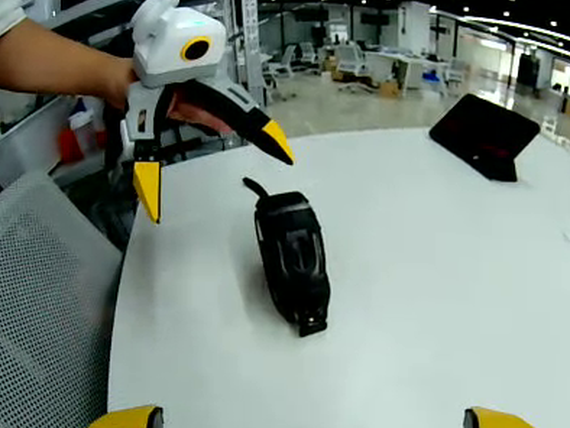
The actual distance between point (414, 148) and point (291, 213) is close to 41 centimetres.
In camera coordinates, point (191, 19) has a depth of 22 centimetres.
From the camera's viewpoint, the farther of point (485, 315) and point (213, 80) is point (213, 80).
